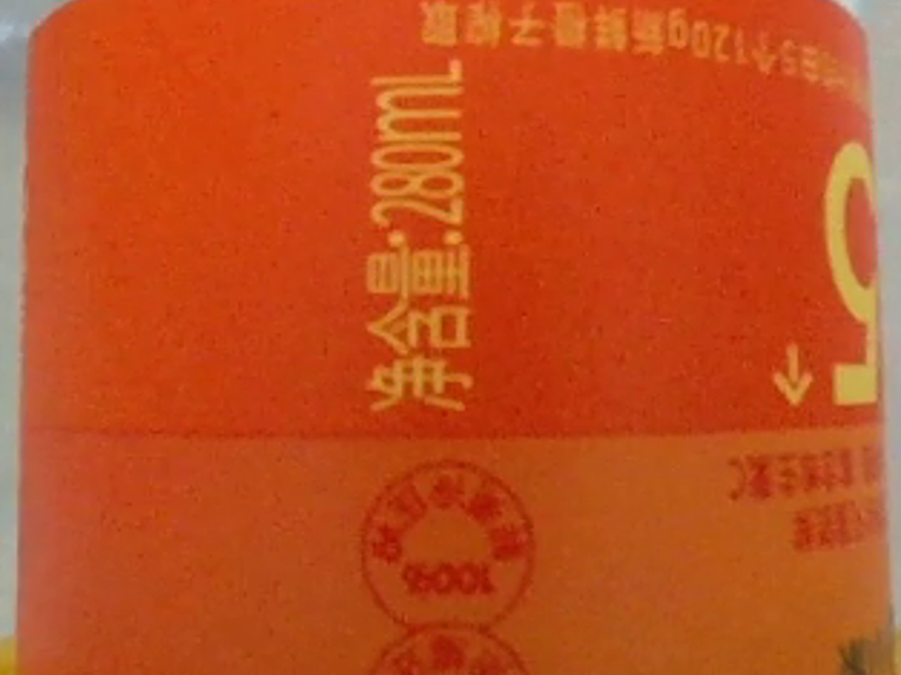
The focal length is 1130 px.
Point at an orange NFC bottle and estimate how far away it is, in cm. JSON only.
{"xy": [454, 584], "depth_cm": 5.4}
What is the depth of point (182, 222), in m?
0.059
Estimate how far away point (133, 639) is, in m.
0.059
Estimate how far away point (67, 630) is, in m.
0.062
